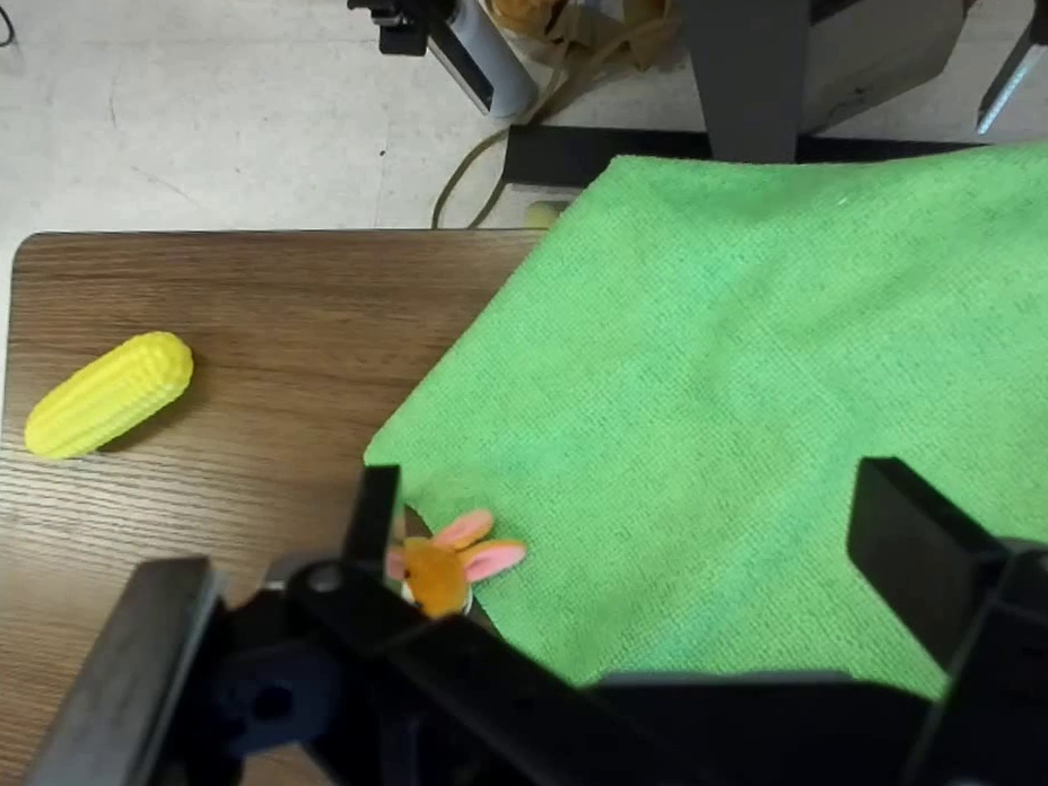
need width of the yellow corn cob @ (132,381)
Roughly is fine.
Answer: About 3 centimeters, judging by the image.
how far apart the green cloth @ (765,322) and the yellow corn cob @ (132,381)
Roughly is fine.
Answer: The distance is about 26 centimeters.
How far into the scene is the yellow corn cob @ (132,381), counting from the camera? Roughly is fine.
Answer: The camera is 36 centimeters from the yellow corn cob @ (132,381).
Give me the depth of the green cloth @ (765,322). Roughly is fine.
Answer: Roughly 29 centimeters from the viewpoint.
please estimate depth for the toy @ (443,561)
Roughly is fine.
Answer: It's 31 centimeters away.
